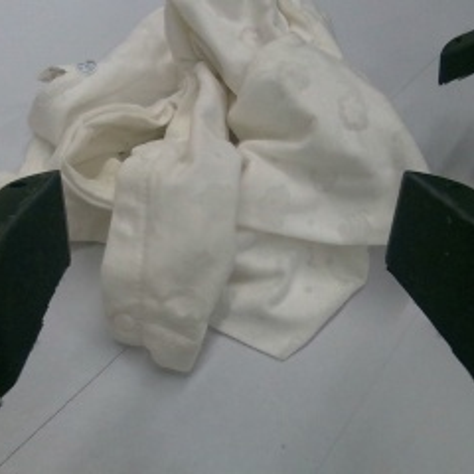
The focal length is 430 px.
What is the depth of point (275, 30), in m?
0.209
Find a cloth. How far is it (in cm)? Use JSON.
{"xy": [232, 151], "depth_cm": 18.0}
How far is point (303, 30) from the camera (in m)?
0.223
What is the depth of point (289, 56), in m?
0.192
